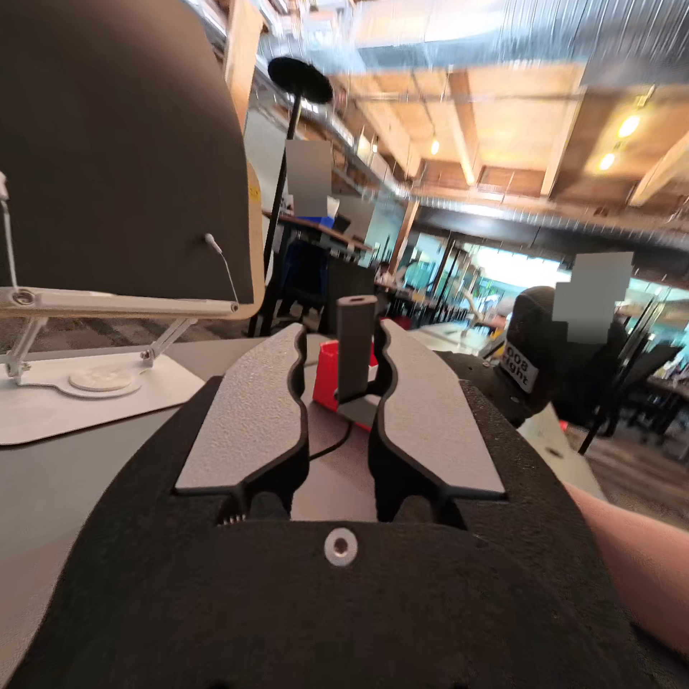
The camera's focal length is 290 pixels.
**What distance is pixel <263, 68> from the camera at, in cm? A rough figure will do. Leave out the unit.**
289

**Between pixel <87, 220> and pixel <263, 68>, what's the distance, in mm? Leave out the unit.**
3781

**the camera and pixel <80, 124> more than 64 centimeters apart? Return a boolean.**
false

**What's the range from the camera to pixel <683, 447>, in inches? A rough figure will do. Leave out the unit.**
145

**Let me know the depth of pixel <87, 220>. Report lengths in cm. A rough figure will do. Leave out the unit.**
26

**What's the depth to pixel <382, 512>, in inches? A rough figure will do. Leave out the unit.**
12

